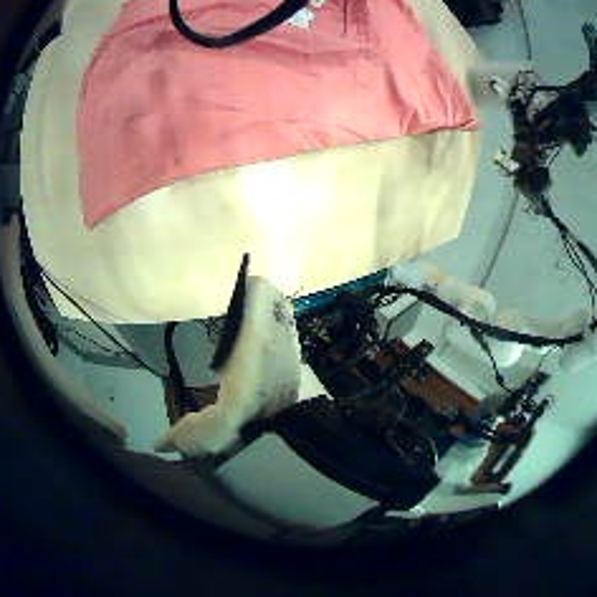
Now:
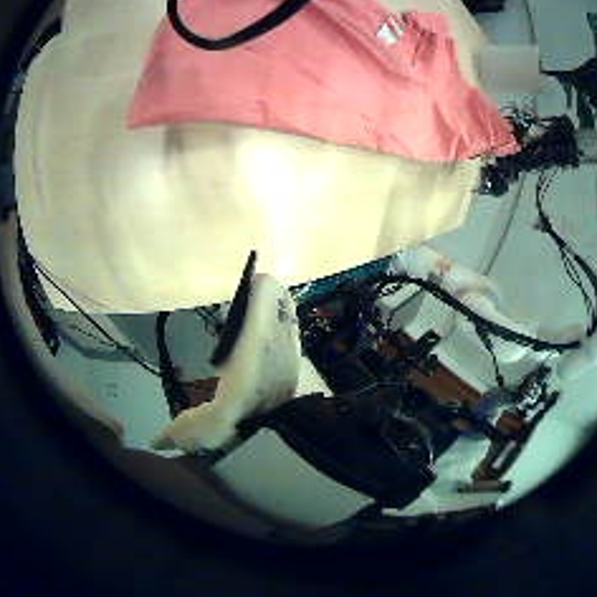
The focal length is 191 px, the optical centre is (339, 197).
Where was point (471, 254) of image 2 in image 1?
[467, 268]
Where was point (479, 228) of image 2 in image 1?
[474, 238]
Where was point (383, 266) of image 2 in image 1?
[380, 279]
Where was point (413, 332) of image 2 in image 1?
[410, 341]
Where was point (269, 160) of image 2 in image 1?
[263, 172]
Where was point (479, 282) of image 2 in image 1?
[475, 292]
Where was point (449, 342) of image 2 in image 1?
[445, 350]
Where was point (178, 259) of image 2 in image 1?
[174, 263]
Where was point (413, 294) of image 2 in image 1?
[410, 305]
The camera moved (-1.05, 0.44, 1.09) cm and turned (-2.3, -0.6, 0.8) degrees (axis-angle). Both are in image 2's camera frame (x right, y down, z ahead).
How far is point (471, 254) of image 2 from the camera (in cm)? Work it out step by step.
Match in image 1: (467, 268)
Lens distortion: too large to triangulate
Depth by eye ~ 107.4 cm
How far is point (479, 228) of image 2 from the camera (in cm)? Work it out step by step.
Match in image 1: (474, 238)
Lens distortion: too large to triangulate
Depth by eye ~ 102.8 cm
